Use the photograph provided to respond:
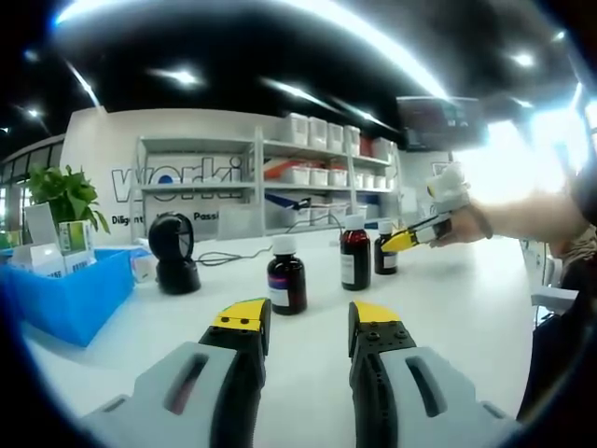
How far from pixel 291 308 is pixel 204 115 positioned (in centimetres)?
290.6

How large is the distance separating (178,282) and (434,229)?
1.401 feet

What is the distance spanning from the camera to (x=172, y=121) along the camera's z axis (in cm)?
198.1

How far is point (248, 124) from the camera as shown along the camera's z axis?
8.259 ft

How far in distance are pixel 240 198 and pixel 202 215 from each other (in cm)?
53.3

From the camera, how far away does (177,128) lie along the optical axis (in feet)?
6.697

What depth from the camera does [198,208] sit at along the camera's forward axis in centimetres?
218.3

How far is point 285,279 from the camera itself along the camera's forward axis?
0.741ft

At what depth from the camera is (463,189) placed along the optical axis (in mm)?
239

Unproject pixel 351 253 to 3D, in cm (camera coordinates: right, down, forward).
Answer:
(7.0, 4.1, 28.3)

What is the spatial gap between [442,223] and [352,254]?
0.541 feet

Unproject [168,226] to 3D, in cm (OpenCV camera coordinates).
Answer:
(-20.5, 0.1, 24.9)

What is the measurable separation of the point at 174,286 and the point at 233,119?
281.2cm

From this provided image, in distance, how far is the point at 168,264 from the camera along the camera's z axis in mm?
262

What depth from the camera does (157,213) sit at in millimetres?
1864

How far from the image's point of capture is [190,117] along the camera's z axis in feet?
6.919

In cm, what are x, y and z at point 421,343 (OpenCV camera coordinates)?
(11.5, 11.5, 14.3)
